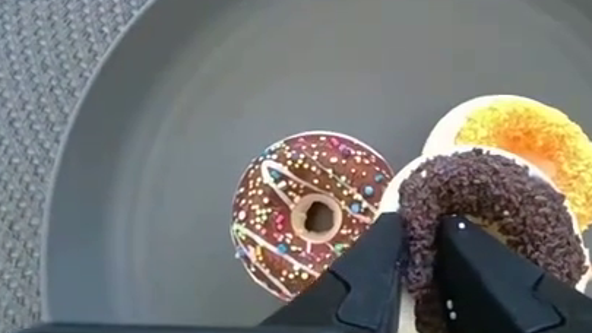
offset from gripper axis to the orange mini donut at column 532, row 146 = right by 1.4 inches, up by 0.5 inches
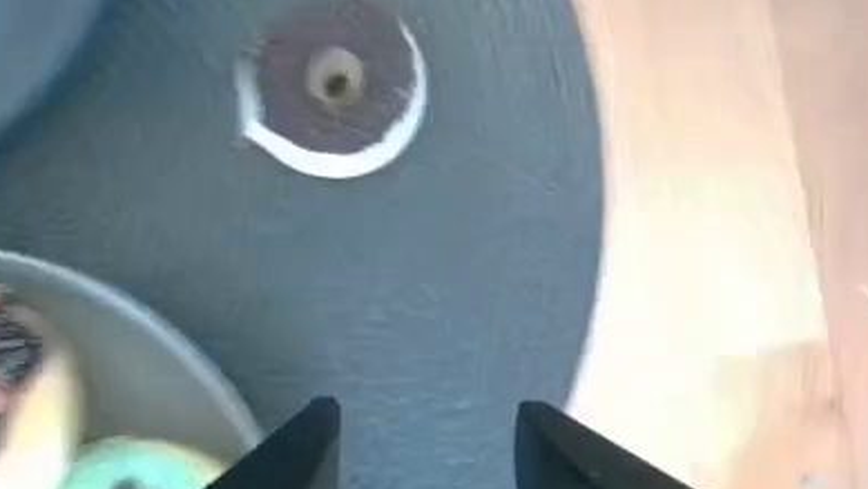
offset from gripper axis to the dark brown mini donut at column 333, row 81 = left by 0.8 inches, up by 2.0 inches
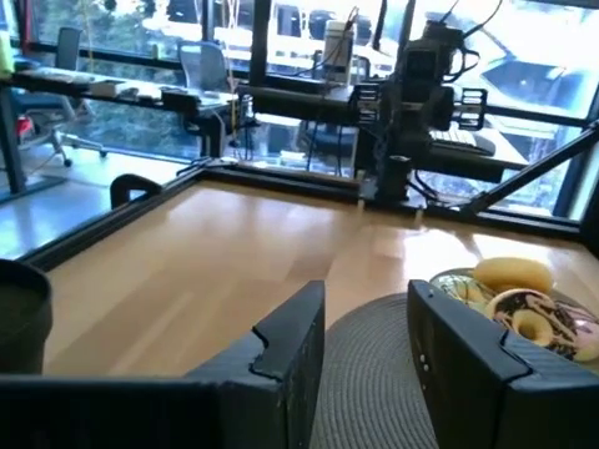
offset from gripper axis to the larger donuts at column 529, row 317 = right by 6.7 inches, down by 5.8 inches
